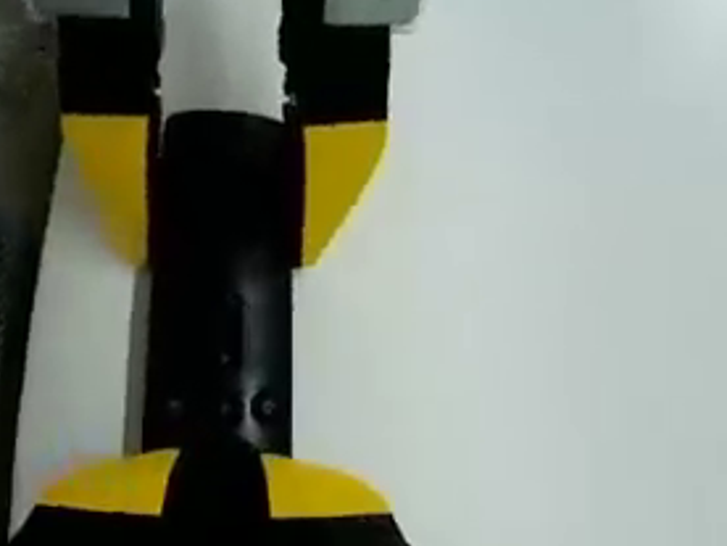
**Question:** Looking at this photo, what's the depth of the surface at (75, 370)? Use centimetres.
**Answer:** The camera is 13.5 cm from the surface at (75, 370).

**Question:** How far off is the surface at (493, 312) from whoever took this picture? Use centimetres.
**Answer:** 17.8 cm or so.

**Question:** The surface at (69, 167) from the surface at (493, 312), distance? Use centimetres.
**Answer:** Looks like 14.2 cm.

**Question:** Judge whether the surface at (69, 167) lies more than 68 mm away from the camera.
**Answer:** Yes.

